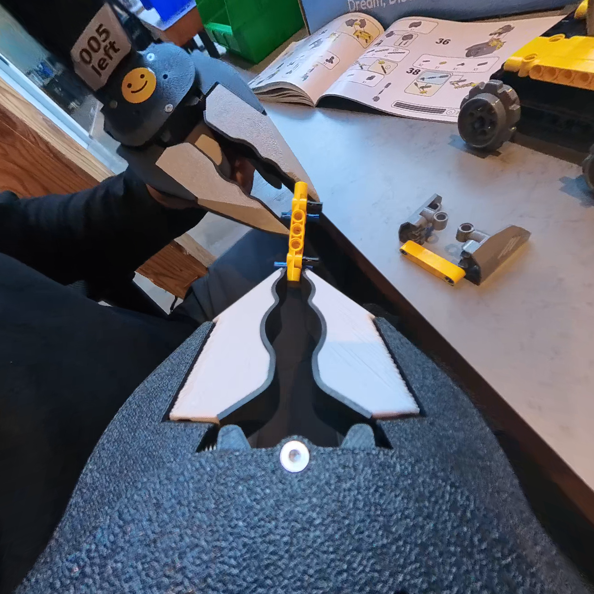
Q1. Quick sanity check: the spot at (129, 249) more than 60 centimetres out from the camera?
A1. no

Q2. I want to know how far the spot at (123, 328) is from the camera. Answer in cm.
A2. 22.2

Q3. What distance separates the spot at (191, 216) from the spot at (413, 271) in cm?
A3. 25.5

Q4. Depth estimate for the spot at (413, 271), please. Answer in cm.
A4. 15.7

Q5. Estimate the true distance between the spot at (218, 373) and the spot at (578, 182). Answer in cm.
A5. 21.3

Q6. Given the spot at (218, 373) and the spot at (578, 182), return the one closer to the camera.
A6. spot at (218, 373)

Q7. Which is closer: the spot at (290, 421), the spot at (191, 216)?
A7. spot at (290, 421)

